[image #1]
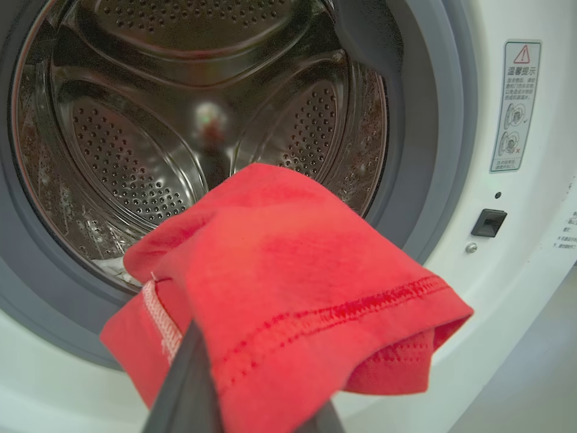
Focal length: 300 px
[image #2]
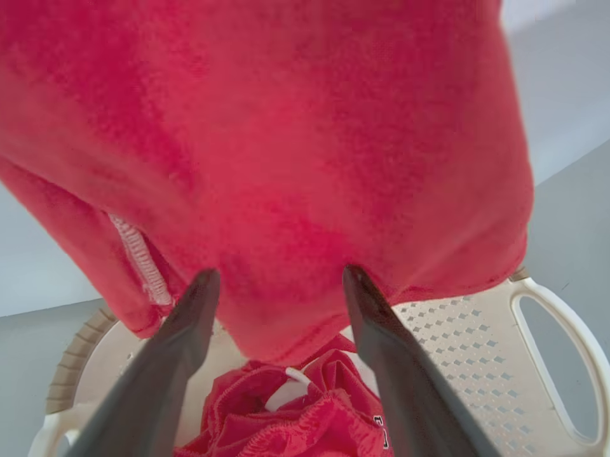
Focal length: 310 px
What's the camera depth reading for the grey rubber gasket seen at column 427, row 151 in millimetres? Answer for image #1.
~194 mm
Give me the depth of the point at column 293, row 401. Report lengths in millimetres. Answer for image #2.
~209 mm
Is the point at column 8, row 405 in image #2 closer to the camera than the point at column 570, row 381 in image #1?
Yep
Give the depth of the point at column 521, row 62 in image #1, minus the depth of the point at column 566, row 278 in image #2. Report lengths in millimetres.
-186 mm
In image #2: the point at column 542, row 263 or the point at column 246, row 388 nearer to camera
The point at column 246, row 388
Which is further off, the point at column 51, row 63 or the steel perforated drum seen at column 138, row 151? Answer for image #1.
The steel perforated drum seen at column 138, row 151
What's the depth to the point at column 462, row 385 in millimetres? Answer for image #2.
~251 mm
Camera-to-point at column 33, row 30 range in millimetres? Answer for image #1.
~137 mm
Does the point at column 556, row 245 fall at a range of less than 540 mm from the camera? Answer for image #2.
Yep
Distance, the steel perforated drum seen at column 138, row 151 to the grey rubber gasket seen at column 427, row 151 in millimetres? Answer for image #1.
~371 mm
